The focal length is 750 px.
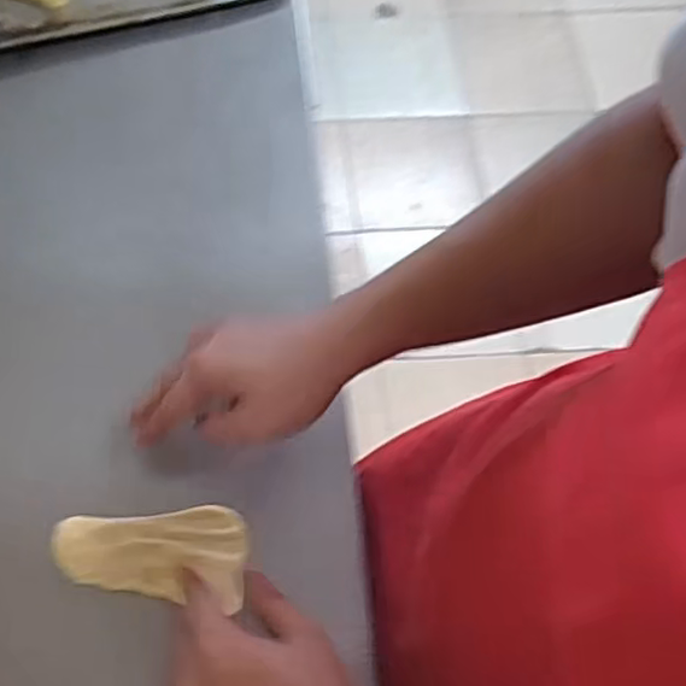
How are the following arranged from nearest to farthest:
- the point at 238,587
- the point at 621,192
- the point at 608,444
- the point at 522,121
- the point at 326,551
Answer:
1. the point at 608,444
2. the point at 621,192
3. the point at 238,587
4. the point at 326,551
5. the point at 522,121

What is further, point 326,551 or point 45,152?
point 326,551

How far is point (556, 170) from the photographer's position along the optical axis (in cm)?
43.7

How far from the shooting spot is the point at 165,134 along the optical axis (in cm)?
70.0

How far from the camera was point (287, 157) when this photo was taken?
0.724 metres

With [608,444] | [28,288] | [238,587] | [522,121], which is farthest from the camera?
[522,121]

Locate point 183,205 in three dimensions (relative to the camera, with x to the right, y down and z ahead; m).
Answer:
(-0.149, -0.126, 0.677)

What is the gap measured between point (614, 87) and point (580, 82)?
0.083 metres

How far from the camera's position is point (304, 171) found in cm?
71.7

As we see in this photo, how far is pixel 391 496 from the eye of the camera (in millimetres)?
650

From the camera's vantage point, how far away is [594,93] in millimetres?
2045

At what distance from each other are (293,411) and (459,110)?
164.4 cm

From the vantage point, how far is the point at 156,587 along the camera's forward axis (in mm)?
517

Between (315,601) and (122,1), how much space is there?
0.623 meters

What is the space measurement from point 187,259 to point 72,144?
0.158 metres

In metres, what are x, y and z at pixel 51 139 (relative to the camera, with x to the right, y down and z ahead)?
(-0.270, -0.187, 0.658)

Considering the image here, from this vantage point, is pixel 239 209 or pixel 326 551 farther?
pixel 326 551

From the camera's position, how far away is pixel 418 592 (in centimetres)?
52.3

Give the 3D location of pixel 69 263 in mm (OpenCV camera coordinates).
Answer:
(-237, -69, 616)

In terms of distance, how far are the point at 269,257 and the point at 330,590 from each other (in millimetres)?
339

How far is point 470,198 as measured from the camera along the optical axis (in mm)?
1823

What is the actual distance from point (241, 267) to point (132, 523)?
0.246 metres

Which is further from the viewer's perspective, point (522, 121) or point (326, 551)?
point (522, 121)
